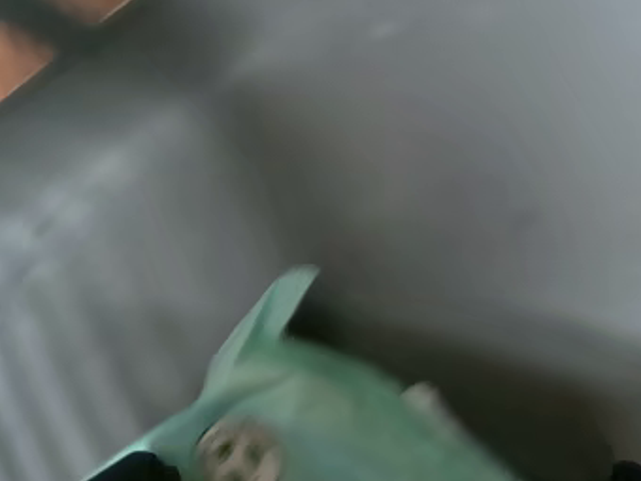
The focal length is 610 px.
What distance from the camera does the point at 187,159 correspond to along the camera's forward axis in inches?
4.57

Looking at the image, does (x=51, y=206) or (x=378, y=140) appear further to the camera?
(x=51, y=206)

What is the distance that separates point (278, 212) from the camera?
11.1cm

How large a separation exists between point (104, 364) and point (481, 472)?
0.075 m

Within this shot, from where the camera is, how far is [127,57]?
118mm

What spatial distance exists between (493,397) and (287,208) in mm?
48

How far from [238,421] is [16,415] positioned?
6.6cm

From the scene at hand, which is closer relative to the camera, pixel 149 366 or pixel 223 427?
pixel 223 427

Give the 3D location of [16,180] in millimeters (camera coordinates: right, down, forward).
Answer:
(-59, -12, 127)

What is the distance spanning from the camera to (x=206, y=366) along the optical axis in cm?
11.5

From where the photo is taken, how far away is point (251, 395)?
0.291 feet

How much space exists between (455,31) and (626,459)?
0.244 feet

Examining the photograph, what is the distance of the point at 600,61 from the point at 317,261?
0.057 metres

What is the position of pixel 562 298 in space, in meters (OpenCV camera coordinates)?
(0.039, 0.009, 0.094)

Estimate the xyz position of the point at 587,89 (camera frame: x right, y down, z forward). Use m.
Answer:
(0.042, -0.024, 0.094)

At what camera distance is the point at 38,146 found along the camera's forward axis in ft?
0.411

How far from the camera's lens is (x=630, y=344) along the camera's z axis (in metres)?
0.090

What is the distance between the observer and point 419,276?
0.102 m

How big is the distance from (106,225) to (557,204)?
83mm

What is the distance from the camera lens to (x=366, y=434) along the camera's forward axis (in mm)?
85

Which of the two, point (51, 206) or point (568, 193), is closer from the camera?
point (568, 193)
